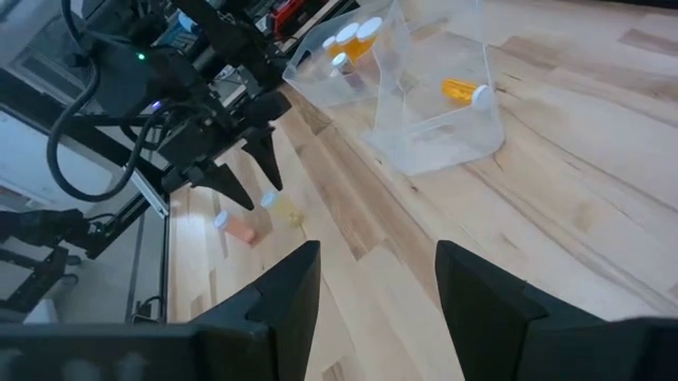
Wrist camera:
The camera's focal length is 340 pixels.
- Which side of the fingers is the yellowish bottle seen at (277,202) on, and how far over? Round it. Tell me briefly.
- 0.12 meters left, more or less.
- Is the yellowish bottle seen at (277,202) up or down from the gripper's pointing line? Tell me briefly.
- You'd move down.
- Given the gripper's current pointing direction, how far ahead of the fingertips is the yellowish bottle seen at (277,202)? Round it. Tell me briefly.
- Roughly 0.40 meters.
